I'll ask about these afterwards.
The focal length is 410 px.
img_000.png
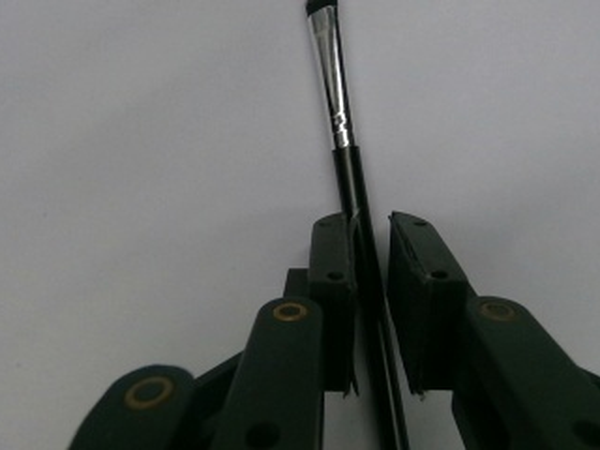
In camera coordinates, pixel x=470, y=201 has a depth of 108 millimeters.
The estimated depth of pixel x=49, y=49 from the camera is 125 millimeters.
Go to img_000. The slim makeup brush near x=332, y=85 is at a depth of 113 millimeters.
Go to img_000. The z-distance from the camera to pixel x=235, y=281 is 112 millimeters.
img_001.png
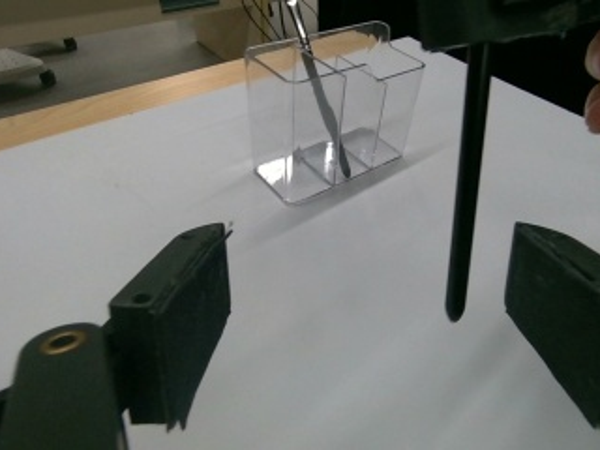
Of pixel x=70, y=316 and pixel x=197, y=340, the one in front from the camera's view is pixel x=197, y=340.
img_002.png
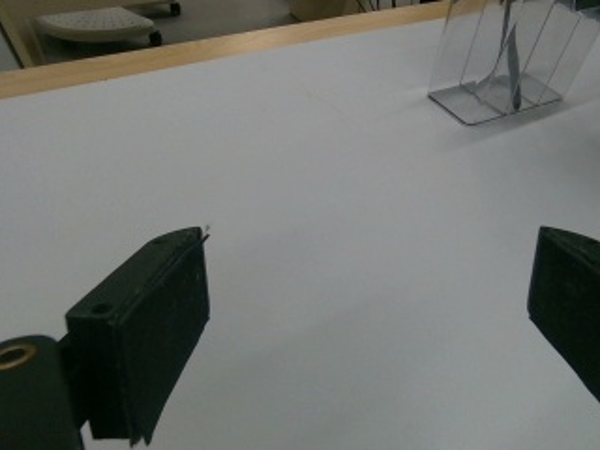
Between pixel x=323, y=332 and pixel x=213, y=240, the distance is 87 millimeters.
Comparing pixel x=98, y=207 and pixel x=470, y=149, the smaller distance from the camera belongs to pixel x=98, y=207.
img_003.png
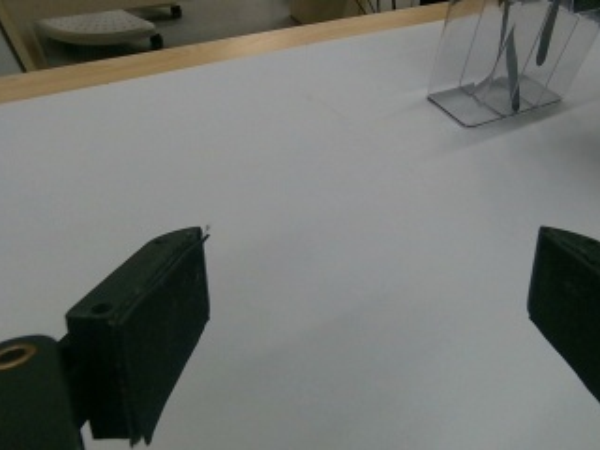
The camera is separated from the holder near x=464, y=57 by 310 millimeters.
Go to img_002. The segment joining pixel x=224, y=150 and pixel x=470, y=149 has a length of 188 millimeters.
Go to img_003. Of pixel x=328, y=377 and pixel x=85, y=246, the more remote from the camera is pixel x=85, y=246.
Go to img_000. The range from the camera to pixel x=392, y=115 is 113 millimeters.
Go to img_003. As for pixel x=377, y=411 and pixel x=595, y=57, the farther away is pixel x=595, y=57.
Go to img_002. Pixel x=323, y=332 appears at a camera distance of 203 millimeters.
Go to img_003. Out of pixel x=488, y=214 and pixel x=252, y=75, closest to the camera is pixel x=488, y=214.
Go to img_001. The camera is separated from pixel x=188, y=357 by 80 millimeters.
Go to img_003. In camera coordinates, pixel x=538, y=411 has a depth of 177 millimeters.
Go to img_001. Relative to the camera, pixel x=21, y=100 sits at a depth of 1554 millimeters.
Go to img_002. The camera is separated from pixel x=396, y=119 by 336 millimeters.
